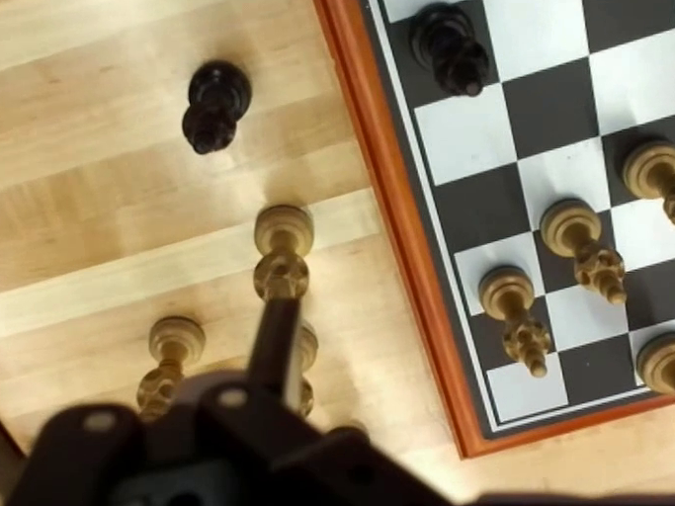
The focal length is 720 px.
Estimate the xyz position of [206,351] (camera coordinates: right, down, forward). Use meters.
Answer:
(-0.072, 0.054, 0.405)

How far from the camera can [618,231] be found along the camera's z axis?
35.3cm

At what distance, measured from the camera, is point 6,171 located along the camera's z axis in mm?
349

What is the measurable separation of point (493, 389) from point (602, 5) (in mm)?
208

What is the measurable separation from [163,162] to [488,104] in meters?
0.15

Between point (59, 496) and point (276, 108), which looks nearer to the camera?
point (59, 496)

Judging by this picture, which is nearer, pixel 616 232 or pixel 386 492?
pixel 386 492

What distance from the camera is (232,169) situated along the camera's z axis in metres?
0.35

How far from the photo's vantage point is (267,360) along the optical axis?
13.0cm

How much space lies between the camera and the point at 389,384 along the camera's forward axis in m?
0.42

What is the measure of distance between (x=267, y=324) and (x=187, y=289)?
0.25 m

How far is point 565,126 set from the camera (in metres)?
0.32

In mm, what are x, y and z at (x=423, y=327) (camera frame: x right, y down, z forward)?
(46, 40, 382)

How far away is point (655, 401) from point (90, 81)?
13.66 inches

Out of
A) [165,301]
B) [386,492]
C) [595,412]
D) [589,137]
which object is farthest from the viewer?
[595,412]

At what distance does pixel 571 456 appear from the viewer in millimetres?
453

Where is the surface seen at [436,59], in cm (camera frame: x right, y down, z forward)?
(3.6, -7.1, 26.5)

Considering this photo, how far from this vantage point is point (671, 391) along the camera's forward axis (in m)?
0.39

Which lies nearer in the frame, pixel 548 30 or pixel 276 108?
pixel 548 30

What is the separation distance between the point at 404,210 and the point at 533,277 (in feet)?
0.25

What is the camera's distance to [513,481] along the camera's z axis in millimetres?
462

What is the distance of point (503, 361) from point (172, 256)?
18.4 centimetres

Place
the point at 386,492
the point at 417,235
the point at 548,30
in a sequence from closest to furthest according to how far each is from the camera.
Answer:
the point at 386,492 → the point at 548,30 → the point at 417,235
